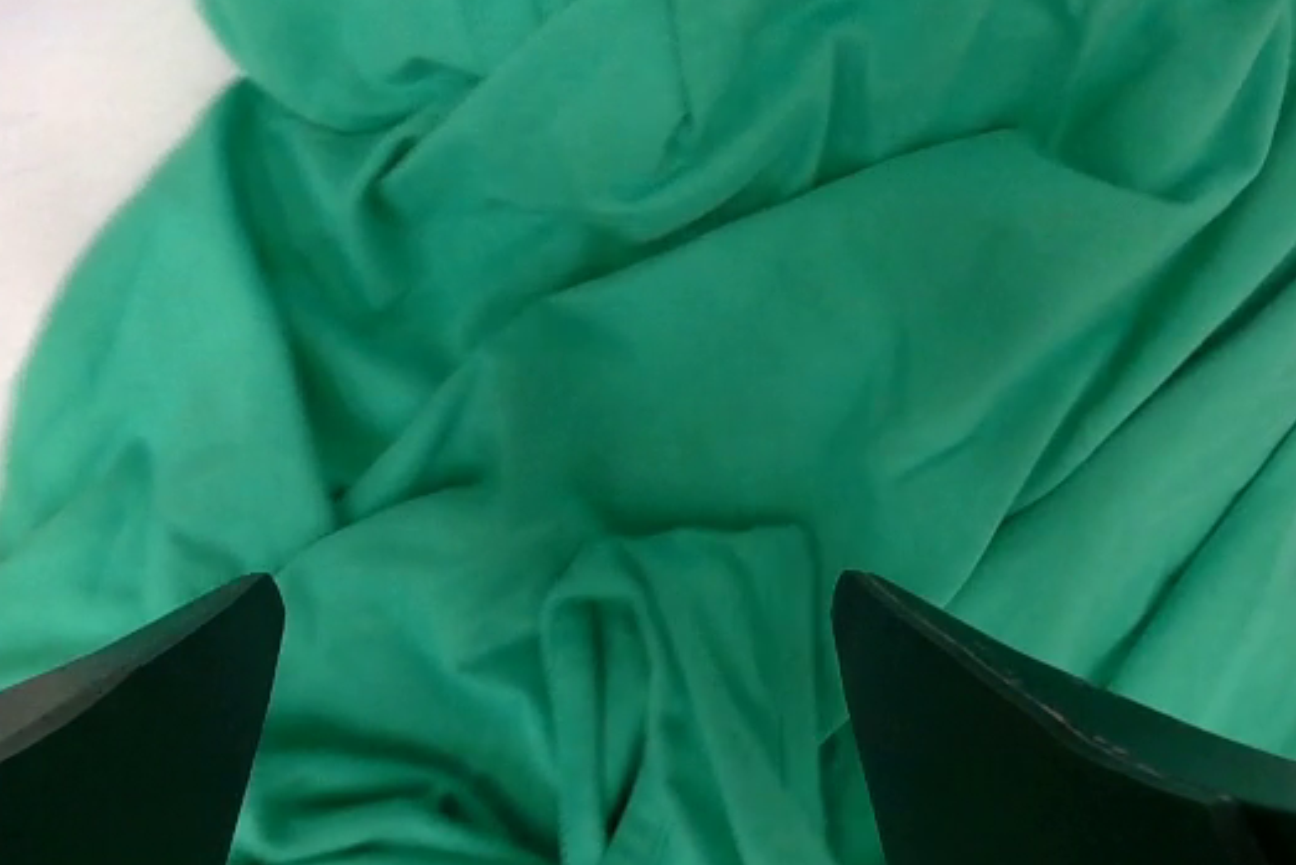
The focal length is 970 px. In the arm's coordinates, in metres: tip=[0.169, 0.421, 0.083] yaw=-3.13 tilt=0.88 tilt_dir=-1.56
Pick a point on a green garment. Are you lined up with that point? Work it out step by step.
Green garment: at (643, 259)
Going straight down, the gripper lands at: (555, 578)
Offset right in the picture ≈ 0.018 m
Offset up in the picture ≈ 0.064 m
Picture right, in the arm's axes = (cos(yaw), sin(yaw)) = (cos(-3.13), sin(-3.13)) = (-1.000, -0.012)
Picture up, in the arm's axes = (-sin(yaw), cos(yaw)) = (0.012, -1.000)
Move = offset right * picture right + offset up * picture up = 0.018 * (-1.000, -0.012) + 0.064 * (0.012, -1.000) = (-0.017, -0.064) m
Target = tip + move = (0.169, 0.421) + (-0.017, -0.064) = (0.152, 0.357) m
Length of the move = sqrt((-0.017)^2 + (-0.064)^2) = 0.066 m
Lined up (within 0.02 m)? 0.066 >= 0.02, so no
